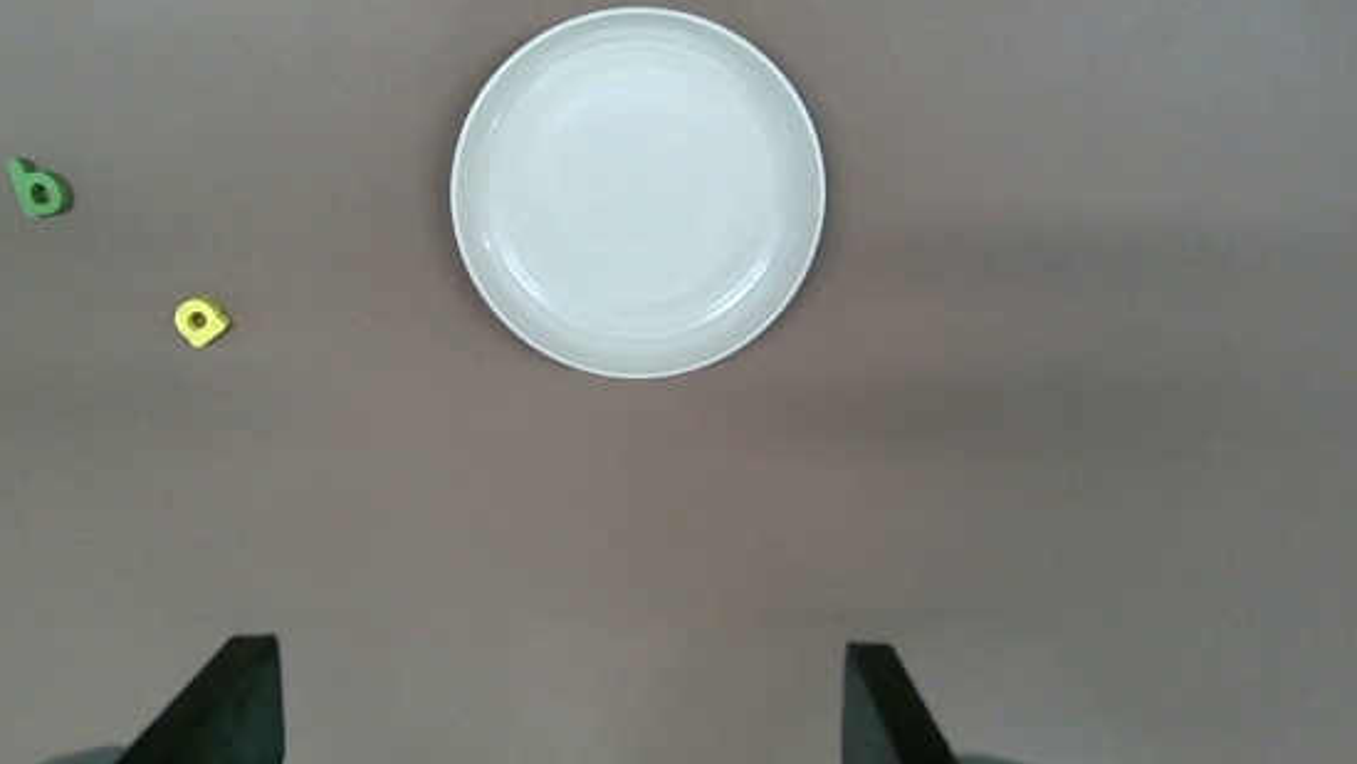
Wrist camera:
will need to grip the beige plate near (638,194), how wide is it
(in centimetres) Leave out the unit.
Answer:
20.0
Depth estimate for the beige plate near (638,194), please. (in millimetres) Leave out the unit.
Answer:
526
